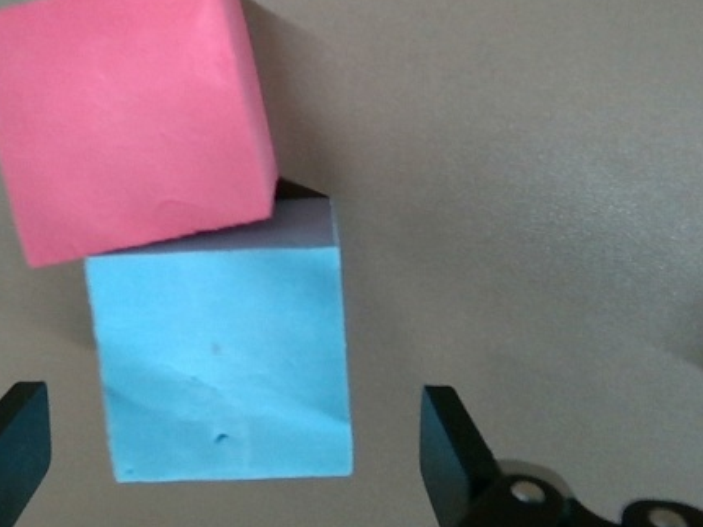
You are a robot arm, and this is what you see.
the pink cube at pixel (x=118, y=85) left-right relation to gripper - Left.
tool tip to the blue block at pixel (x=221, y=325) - 3 cm.
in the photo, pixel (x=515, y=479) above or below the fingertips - Below.
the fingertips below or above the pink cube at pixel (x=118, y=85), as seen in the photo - Below.
